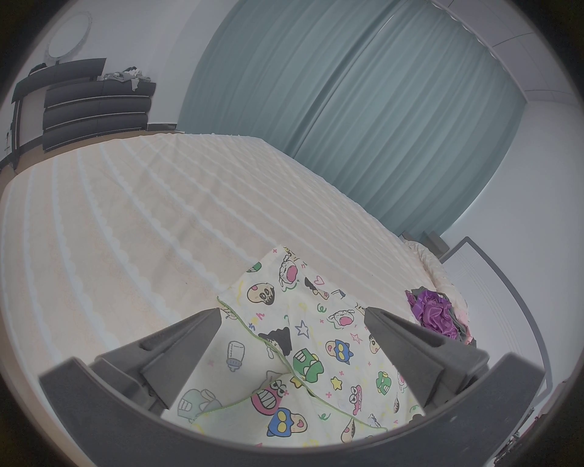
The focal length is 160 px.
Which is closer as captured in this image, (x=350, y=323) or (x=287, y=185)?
(x=350, y=323)

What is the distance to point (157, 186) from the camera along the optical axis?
0.270 m

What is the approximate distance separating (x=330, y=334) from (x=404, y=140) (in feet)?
4.995

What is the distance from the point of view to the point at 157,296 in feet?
0.495

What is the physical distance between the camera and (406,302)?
0.453m

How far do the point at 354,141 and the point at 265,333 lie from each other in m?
1.445

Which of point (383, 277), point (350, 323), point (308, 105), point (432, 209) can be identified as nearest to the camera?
point (350, 323)

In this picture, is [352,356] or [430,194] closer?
[352,356]

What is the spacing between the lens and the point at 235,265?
249mm

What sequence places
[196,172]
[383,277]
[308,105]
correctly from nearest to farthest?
[196,172], [383,277], [308,105]

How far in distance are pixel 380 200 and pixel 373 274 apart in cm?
110.3

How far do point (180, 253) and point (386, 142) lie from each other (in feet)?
5.007

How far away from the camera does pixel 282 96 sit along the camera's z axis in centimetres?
111.5

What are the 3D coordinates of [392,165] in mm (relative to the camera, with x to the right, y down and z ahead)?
(876, -585, 1152)

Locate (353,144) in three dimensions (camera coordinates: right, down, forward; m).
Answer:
(0.525, -0.750, 1.177)

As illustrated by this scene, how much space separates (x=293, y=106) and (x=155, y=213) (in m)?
1.429

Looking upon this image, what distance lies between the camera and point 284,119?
1214mm

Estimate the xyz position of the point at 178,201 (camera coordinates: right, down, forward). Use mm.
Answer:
(-229, -65, 276)

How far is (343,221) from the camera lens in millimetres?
671

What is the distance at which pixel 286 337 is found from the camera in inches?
7.79

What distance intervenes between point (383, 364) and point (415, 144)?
154.6cm

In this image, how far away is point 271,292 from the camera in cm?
24.5

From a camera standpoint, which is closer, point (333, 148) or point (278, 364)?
point (278, 364)
